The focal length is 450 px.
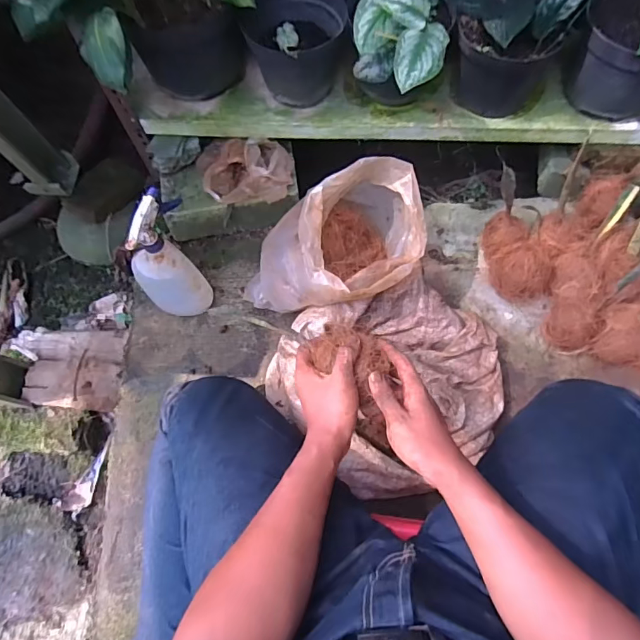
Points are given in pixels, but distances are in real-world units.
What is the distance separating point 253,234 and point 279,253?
0.231 metres

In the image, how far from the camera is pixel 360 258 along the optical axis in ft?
2.495

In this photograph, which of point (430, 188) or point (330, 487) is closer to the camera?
point (330, 487)

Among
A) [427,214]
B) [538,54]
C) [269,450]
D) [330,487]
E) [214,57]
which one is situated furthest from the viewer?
[427,214]

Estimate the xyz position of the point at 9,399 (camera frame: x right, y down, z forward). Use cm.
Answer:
(-54.6, 14.4, 81.4)

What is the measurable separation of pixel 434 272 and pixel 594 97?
385 mm

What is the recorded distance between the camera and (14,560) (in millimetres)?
755

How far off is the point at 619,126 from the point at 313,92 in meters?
0.544

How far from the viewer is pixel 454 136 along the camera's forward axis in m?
0.838

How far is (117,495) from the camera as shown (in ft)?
2.519

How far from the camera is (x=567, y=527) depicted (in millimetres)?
443

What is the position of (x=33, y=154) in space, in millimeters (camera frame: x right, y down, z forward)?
(-520, -296, 882)

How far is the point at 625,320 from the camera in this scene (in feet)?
2.419

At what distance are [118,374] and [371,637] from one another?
0.701 m

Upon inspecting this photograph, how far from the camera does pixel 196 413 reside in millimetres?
607

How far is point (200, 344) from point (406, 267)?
16.26 inches

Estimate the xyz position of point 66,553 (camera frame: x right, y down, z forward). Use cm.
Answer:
(-42.8, 39.7, 75.4)

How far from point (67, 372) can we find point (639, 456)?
908mm

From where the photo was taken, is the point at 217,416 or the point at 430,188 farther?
the point at 430,188

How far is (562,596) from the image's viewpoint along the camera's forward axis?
1.130 feet

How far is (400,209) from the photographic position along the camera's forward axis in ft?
2.417

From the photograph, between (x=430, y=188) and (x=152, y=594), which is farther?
(x=430, y=188)

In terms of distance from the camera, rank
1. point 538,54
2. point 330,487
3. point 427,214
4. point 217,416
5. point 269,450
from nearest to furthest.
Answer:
point 330,487 < point 269,450 < point 217,416 < point 538,54 < point 427,214
